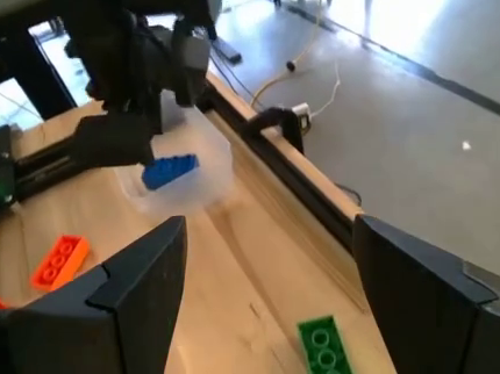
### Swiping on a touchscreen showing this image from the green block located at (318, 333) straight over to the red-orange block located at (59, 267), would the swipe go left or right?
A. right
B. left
B

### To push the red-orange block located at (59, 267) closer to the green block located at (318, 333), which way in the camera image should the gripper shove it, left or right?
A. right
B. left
A

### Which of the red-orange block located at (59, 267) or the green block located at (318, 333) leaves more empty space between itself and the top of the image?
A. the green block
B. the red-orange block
A

